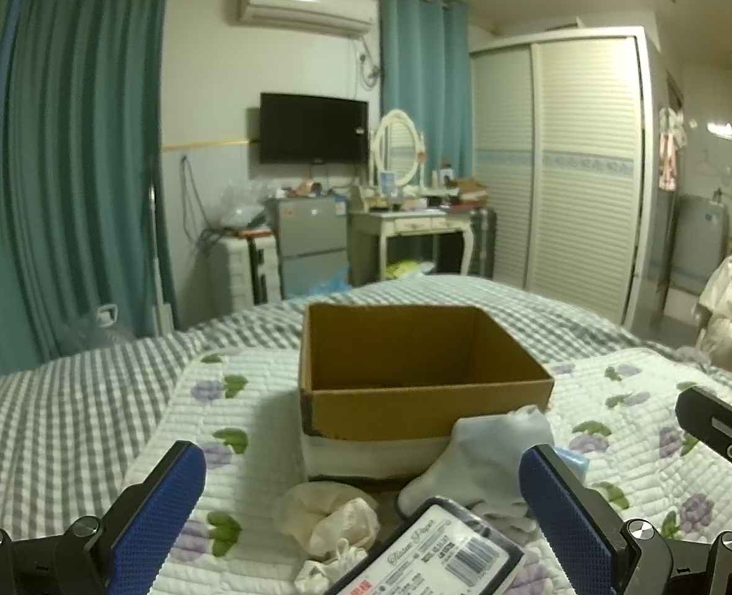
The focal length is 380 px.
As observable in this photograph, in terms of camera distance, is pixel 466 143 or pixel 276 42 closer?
pixel 276 42

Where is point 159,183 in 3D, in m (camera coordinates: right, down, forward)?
(-1.097, -0.638, 1.788)

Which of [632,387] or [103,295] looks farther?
[103,295]

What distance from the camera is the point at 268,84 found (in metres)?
1.96

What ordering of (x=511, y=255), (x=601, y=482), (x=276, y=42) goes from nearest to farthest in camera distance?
(x=601, y=482), (x=276, y=42), (x=511, y=255)

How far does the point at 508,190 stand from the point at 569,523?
286.8cm

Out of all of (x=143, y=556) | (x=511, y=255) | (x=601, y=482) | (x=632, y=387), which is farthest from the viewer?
(x=511, y=255)

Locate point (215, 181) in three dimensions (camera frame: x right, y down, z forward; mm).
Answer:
(-825, -657, 1948)

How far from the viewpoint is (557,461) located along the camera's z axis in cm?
8.8

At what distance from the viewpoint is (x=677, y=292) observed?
242.3cm

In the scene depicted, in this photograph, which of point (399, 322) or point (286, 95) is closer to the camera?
point (399, 322)

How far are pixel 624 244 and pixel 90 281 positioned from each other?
307.0 centimetres

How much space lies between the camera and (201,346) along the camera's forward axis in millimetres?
525

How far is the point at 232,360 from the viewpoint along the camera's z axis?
1.594 feet

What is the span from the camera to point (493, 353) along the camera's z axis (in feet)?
1.37

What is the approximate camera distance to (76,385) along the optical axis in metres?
0.39

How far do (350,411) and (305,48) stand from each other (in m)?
2.41

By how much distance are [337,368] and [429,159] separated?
2492 mm

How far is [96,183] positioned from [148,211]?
13.88 inches

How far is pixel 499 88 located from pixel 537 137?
0.52 metres

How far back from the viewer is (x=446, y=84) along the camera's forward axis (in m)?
2.54

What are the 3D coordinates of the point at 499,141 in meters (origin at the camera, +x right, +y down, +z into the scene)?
(0.996, -1.187, 2.591)

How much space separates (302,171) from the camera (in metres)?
2.20
